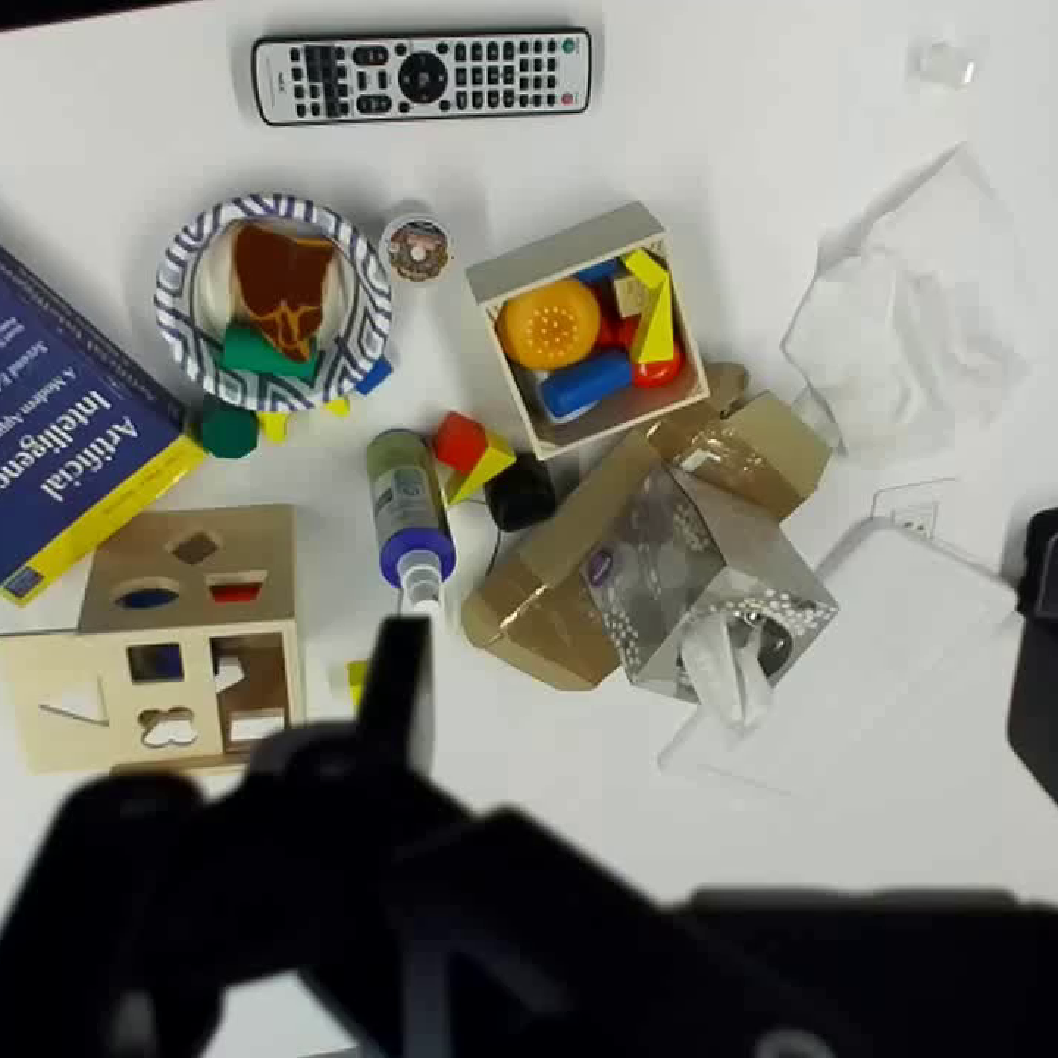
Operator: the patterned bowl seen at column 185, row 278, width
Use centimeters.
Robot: 14.5 cm
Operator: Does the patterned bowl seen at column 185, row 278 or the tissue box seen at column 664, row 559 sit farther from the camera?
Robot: the tissue box
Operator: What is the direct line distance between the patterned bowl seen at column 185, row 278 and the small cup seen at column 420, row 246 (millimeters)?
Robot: 147 mm
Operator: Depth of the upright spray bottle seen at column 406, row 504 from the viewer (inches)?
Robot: 27.9 in
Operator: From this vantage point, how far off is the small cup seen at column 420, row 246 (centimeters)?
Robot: 69.2 cm
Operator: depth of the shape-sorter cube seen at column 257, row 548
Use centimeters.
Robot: 75.5 cm
